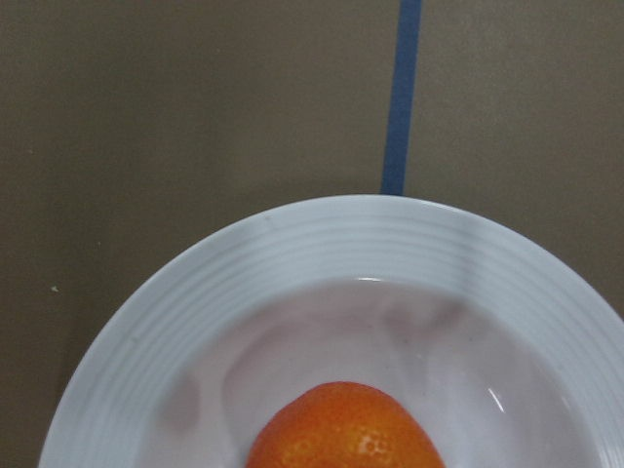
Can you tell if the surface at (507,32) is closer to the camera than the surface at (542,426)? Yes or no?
No

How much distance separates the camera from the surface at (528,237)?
20.3cm

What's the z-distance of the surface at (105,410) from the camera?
15.9cm

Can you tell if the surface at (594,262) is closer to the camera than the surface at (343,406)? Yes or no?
No

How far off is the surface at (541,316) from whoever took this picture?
16.7cm

